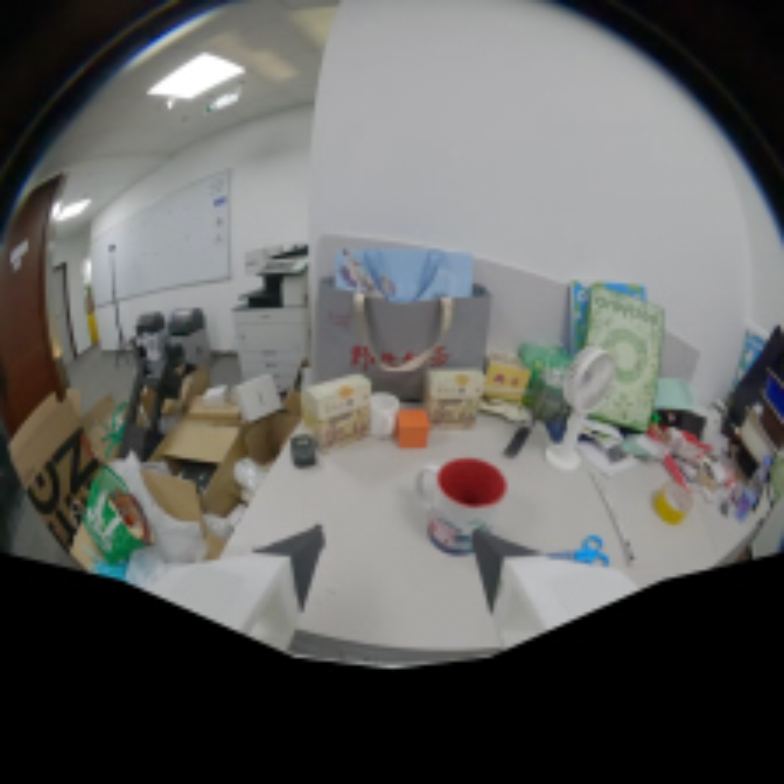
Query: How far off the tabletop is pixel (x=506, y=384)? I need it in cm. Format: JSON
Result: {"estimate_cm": 6.4}
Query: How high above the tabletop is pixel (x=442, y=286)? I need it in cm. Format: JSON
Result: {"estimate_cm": 24.9}
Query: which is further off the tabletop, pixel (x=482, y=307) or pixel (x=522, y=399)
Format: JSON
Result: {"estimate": "pixel (x=482, y=307)"}
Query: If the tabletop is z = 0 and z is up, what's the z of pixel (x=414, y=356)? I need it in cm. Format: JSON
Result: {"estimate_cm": 12.8}
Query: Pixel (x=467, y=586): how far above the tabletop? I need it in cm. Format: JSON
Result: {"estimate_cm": 0.0}
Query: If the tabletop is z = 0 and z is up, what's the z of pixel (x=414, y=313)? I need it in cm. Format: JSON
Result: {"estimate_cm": 21.1}
